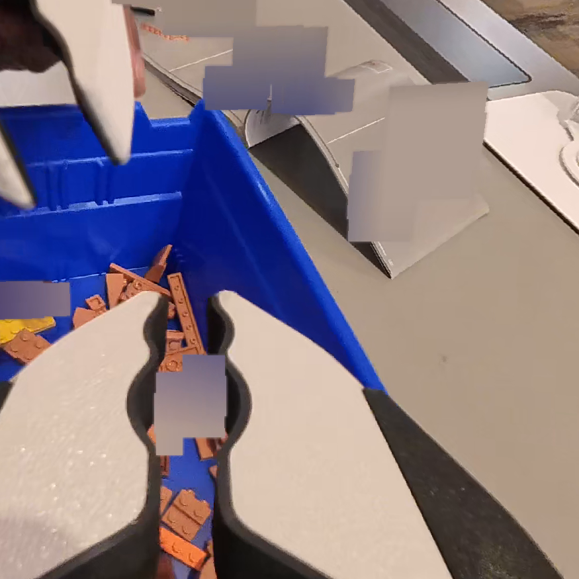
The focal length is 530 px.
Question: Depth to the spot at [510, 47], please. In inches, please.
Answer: 25.8 in

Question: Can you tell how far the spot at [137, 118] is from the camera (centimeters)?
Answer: 23.5 cm

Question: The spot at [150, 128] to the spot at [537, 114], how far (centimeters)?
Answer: 43.8 cm

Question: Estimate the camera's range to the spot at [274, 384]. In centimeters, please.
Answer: 9.6 cm

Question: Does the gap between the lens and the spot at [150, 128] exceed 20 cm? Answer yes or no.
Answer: yes

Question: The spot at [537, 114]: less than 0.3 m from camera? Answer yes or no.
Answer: no

